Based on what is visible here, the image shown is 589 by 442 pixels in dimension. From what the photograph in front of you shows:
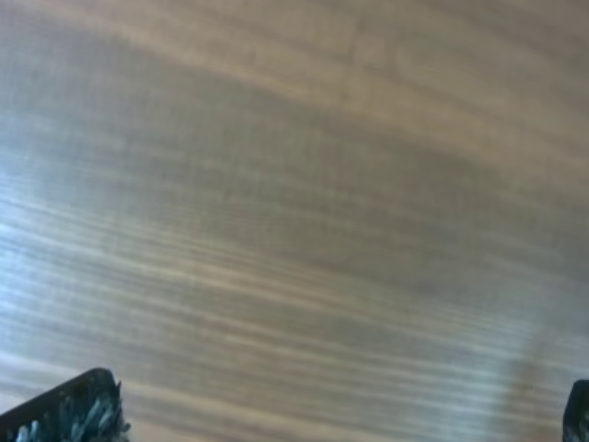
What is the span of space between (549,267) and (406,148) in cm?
15.4

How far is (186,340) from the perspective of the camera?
0.276 metres

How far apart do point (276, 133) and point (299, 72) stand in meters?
0.057

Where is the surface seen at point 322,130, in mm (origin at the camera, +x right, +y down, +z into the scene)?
(22, -66, 346)

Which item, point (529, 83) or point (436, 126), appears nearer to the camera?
point (436, 126)

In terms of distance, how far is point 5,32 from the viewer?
1.016 ft

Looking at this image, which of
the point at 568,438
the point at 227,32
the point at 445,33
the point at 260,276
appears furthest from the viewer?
the point at 445,33

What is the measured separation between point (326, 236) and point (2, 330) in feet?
0.619

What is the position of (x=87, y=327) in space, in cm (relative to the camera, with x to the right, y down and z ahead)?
(-11.1, 5.8, 26.6)

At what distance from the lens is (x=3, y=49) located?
0.306 m

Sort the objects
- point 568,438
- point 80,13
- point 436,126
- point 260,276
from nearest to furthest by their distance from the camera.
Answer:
point 568,438 → point 260,276 → point 80,13 → point 436,126

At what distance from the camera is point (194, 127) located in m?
0.321

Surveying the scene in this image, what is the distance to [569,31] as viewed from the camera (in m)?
0.471

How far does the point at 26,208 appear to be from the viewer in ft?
0.913

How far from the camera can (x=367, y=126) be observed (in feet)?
1.176

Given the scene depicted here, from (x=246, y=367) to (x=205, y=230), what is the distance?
87 mm

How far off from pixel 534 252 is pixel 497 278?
0.048m

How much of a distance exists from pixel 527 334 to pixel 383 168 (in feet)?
0.550

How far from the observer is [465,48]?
0.417 meters

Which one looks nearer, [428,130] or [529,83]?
[428,130]

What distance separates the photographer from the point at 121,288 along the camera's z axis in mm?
276

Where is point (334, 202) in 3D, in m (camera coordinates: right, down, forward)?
(0.029, -0.013, 0.329)
